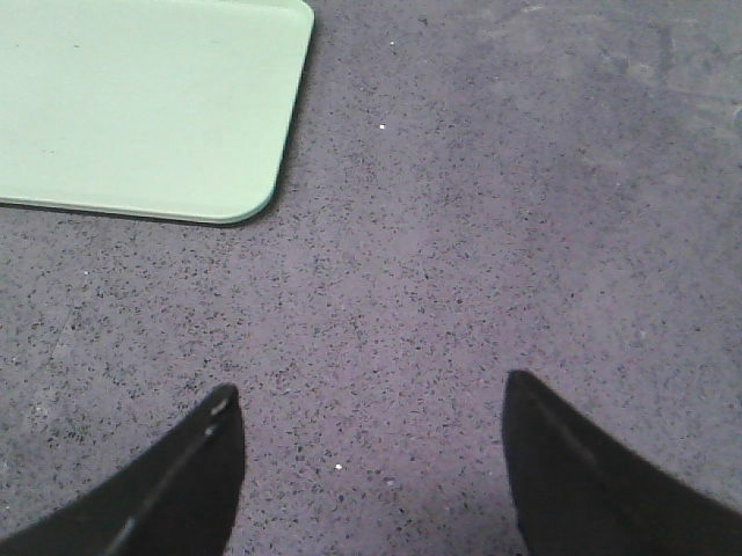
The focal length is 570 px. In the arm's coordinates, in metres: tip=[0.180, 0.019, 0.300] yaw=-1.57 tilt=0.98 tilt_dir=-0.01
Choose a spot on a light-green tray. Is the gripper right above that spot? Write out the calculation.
Light-green tray: at (145, 107)
Where the gripper would land: below the image
Offset right in the image ≈ -0.173 m
Offset up in the image ≈ 0.319 m
Image right, in the arm's axes = (cos(yaw), sin(yaw)) = (cos(-1.57), sin(-1.57)) = (0.001, -1.000)
Image up, in the arm's axes = (-sin(yaw), cos(yaw)) = (1.000, 0.001)
Move = offset right · image right + offset up · image up = -0.173 · (0.001, -1.000) + 0.319 · (1.000, 0.001) = (0.319, 0.173) m
New position = tip + move = (0.180, 0.019) + (0.319, 0.173) = (0.499, 0.192) m
Length of the move = √(0.319² + 0.173²) = 0.363 m
Lined up (within 0.02 m)? 0.363 ≥ 0.02, so no
